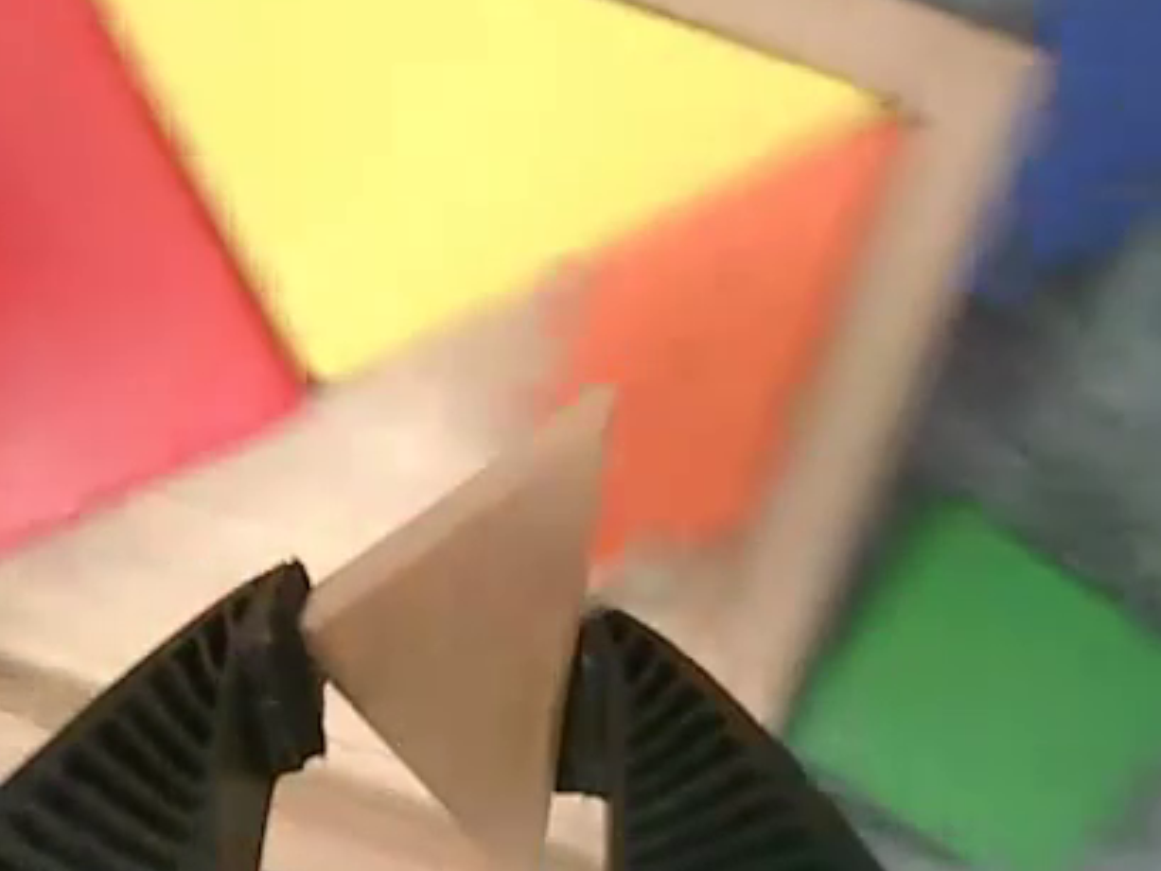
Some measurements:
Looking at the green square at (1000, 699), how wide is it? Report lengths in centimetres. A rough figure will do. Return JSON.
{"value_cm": 4}

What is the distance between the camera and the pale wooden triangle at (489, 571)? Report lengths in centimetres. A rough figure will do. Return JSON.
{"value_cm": 11}

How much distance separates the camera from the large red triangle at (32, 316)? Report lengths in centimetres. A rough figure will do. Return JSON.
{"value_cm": 15}

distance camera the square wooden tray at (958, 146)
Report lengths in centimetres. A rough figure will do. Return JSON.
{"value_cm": 14}

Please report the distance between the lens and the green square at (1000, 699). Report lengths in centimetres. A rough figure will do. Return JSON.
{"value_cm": 16}

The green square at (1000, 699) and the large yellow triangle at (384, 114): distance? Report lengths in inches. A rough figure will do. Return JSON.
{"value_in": 4}

